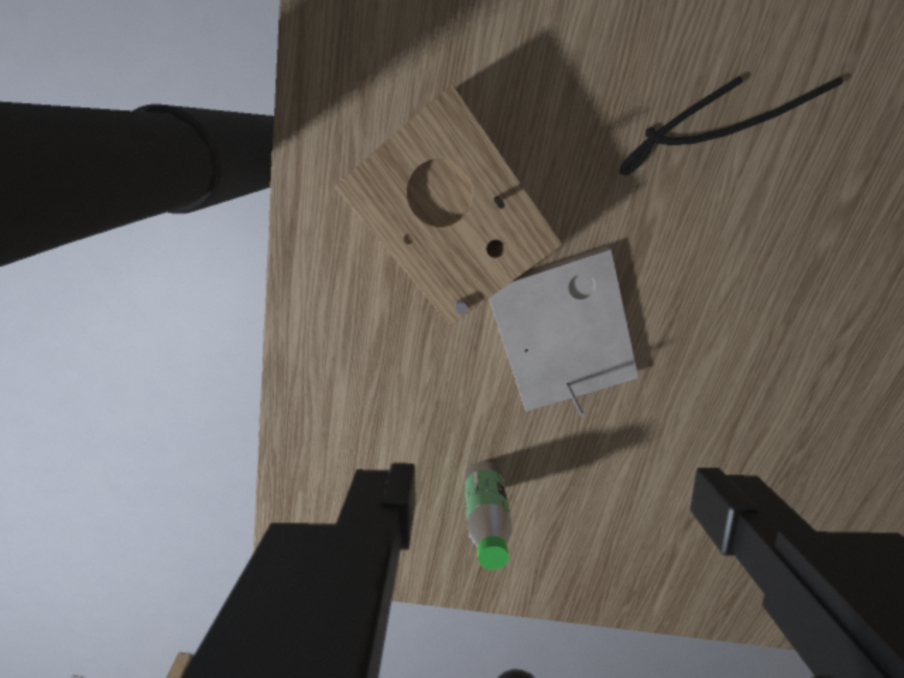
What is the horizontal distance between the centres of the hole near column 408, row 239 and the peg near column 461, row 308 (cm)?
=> 7
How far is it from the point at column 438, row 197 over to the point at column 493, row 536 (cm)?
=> 32
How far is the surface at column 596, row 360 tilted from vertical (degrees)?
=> 90
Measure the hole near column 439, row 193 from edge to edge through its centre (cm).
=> 5
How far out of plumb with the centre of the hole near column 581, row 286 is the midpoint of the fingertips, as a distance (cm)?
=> 12
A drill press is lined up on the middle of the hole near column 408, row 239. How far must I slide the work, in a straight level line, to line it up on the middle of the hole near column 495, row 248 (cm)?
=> 7
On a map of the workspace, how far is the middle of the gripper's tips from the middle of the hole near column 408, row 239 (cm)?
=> 6
